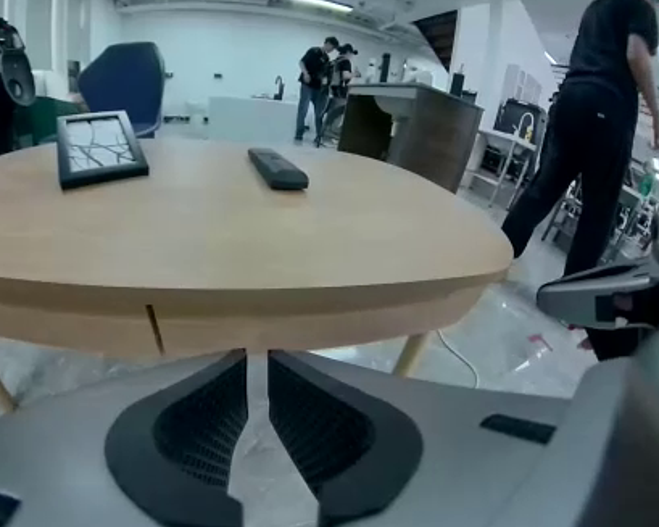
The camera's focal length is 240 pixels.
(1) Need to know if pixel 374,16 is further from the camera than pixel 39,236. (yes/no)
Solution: Yes.
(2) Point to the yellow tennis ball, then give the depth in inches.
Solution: Not in view.
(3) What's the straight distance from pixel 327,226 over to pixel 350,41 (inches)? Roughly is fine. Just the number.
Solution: 245
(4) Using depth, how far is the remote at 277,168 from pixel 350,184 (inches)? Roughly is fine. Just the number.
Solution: 5
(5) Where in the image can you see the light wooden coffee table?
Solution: 194,236
